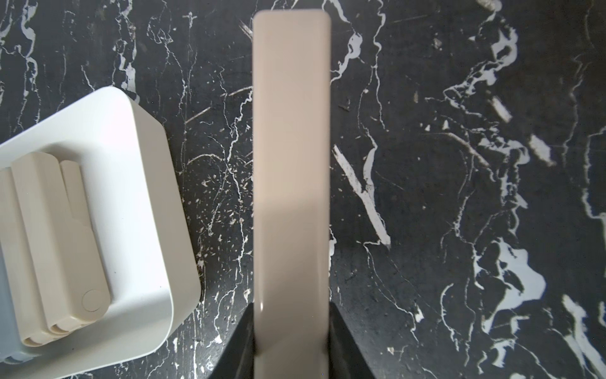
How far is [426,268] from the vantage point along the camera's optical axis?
149 mm

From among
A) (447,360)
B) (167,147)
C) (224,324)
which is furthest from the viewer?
(167,147)

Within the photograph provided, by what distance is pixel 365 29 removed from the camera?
6.88 inches

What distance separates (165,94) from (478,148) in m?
0.268

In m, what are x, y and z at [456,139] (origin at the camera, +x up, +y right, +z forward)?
(0.035, 0.117, 0.154)

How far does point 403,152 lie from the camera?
0.524 feet

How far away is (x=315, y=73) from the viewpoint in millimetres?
67

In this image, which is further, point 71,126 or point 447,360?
point 71,126

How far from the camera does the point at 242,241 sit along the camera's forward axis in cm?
17.6

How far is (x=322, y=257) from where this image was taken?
0.069m

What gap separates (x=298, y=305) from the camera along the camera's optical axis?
7.0 cm

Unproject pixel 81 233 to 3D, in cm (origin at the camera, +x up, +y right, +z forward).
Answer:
(-3.5, -19.0, 18.7)

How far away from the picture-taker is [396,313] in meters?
0.150

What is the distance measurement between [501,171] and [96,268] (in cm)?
33.1

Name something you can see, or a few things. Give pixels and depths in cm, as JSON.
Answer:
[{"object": "marble table", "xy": [459, 197], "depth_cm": 15.0}, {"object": "beige pliers", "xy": [292, 158], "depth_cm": 6.8}, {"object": "storage box", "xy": [157, 184], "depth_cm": 16.3}]

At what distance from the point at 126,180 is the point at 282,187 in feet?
0.678

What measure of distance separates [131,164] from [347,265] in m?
0.215

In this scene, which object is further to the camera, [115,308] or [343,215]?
[115,308]
